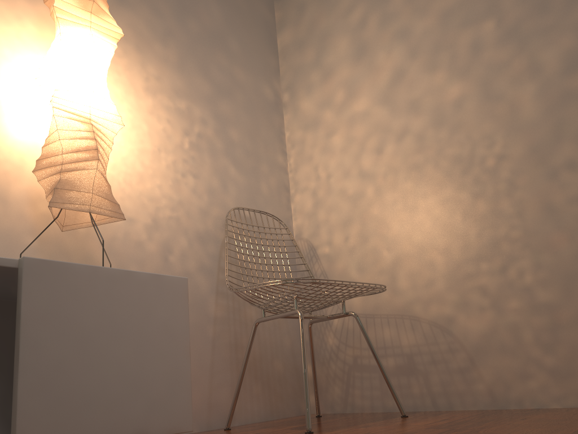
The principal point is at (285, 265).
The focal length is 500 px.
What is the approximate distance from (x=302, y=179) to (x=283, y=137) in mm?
271

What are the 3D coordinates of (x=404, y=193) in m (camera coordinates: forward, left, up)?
(2.10, -0.50, 0.30)

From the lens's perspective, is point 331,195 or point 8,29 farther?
point 331,195

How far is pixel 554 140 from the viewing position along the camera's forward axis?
5.70 ft

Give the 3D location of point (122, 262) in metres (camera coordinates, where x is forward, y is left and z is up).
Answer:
(1.70, 0.56, 0.01)

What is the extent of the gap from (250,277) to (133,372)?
106 cm

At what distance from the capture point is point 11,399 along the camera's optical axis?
129 cm

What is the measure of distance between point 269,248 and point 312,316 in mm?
415

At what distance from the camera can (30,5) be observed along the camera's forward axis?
164 centimetres

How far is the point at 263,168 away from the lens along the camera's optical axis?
2.40 metres

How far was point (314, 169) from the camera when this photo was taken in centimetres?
244

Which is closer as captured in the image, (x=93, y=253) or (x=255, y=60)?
(x=93, y=253)

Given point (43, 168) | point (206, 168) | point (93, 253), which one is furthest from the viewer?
point (206, 168)

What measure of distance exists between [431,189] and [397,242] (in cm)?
25

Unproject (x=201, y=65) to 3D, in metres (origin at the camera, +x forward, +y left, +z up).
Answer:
(2.21, 0.37, 0.89)

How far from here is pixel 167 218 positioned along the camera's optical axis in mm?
1891

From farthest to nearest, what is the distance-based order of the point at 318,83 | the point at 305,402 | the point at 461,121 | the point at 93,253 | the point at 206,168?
the point at 318,83, the point at 206,168, the point at 461,121, the point at 93,253, the point at 305,402

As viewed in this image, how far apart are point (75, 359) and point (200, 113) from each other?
139 cm

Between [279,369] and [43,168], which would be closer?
[43,168]

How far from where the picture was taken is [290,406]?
2.20 meters

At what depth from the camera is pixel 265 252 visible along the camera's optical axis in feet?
7.49

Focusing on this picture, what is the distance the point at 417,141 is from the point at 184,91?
3.29ft

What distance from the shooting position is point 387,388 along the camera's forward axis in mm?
2041
